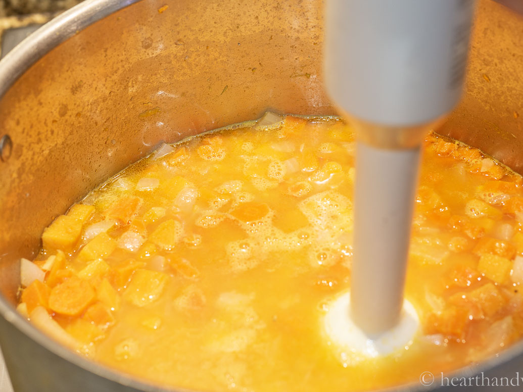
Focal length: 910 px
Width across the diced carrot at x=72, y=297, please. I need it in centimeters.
~2 cm
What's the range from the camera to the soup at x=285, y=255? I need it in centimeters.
~42 cm
